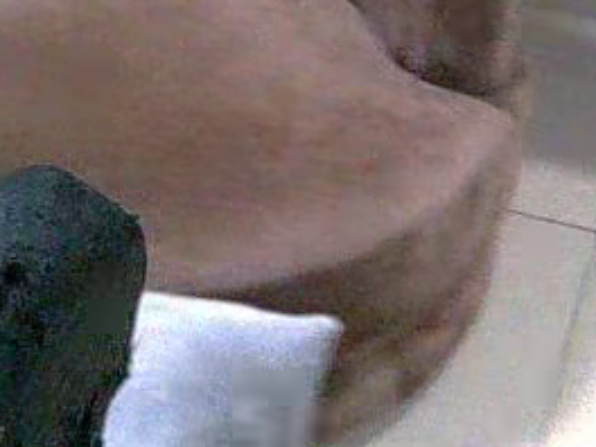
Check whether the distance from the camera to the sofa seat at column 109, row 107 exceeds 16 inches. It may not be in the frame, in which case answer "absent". Yes
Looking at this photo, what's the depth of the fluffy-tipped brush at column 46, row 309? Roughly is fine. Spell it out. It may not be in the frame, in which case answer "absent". absent
